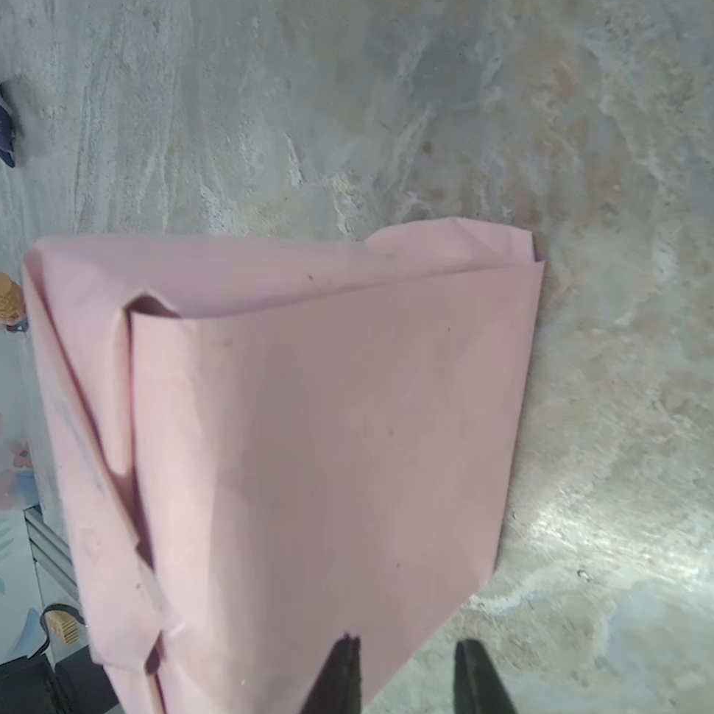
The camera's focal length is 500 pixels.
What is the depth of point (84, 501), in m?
0.122
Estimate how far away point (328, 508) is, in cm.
12.3
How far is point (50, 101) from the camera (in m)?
0.392
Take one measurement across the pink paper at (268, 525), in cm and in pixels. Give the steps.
Physical size: about 14.4 cm
Edges: (68, 535), (502, 514)
Apparent size = sqrt((502 - 68)^2 + (535 - 514)^2) = 435 px
